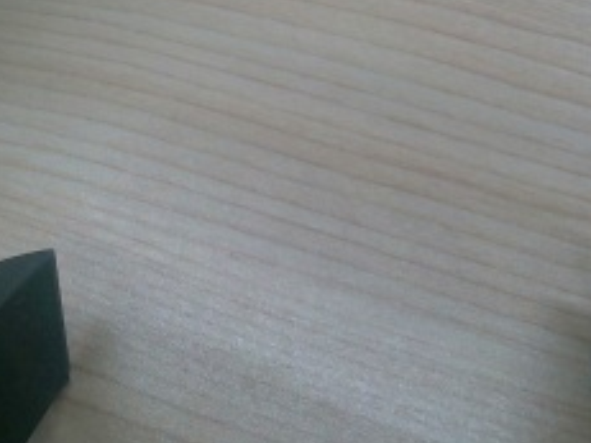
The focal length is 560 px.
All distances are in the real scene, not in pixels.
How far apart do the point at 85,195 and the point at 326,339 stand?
5.7 centimetres

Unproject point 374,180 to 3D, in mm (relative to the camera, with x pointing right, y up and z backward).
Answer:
(16, 8, -116)

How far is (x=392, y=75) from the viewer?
0.129 metres

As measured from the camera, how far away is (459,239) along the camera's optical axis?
0.361 feet

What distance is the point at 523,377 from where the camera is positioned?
98 mm

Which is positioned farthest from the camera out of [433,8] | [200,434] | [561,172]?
[433,8]

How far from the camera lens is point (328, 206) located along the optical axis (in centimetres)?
11.3

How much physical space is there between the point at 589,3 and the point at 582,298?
0.260 ft

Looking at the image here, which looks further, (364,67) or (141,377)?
(364,67)

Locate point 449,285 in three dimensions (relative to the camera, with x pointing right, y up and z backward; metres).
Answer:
(0.029, -0.012, -0.106)

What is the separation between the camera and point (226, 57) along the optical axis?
0.428 ft

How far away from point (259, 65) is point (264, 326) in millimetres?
62

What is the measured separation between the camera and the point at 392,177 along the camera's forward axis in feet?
0.381

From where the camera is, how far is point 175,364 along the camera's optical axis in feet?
0.321

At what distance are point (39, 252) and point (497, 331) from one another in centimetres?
7.9

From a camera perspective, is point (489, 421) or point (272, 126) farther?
point (272, 126)

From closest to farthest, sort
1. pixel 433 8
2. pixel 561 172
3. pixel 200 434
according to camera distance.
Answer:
pixel 200 434 → pixel 561 172 → pixel 433 8

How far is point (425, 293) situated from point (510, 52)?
65mm

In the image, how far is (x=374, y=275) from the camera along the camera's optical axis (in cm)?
10.6

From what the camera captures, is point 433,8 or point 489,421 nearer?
point 489,421

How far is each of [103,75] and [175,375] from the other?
7.2 centimetres

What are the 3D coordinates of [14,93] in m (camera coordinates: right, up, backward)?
(-0.064, 0.029, -0.125)

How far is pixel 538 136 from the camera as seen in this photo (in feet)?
0.399
